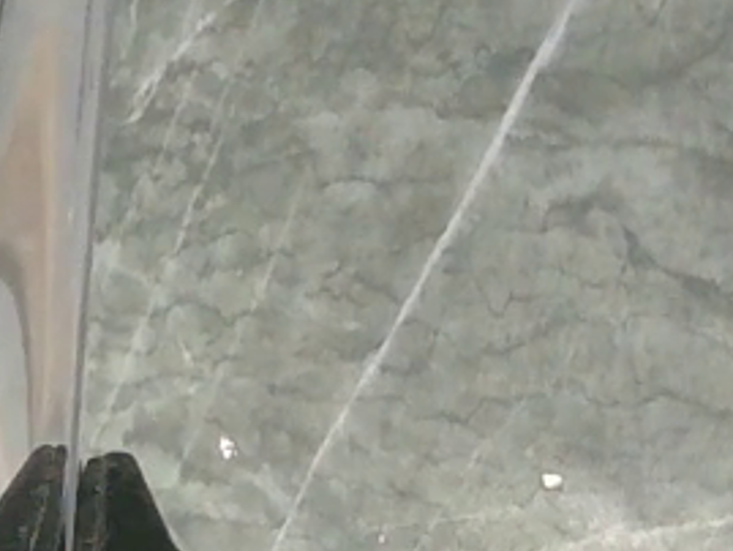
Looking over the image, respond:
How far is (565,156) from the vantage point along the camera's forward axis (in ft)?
0.770

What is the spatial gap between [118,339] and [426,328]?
0.117 meters

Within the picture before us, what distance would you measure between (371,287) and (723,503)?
0.289ft

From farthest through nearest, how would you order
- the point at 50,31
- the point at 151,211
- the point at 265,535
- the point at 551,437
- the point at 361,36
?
the point at 50,31
the point at 151,211
the point at 265,535
the point at 361,36
the point at 551,437

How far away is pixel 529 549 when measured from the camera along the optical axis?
0.242 metres

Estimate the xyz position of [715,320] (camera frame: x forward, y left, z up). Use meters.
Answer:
(0.216, -0.058, -0.008)

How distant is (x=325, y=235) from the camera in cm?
27.9

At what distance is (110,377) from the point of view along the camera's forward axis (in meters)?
0.343

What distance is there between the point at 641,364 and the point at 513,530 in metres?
0.045

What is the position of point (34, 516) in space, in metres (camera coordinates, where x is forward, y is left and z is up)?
(0.110, 0.032, -0.023)

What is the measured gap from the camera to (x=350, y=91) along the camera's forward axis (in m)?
0.273

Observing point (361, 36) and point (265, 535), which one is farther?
point (265, 535)

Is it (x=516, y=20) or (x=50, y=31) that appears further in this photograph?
(x=50, y=31)

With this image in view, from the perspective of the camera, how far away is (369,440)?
271mm

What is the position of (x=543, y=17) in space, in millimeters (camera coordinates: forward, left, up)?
(237, -32, 49)

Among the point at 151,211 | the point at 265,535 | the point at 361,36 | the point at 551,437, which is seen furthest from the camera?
the point at 151,211

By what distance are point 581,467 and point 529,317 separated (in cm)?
3.0

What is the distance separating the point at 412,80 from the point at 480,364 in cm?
6.2

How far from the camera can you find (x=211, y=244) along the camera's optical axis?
30.8 centimetres

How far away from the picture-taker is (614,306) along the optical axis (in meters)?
0.229

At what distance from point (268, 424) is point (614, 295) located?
0.101m

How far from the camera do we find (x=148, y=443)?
0.330m
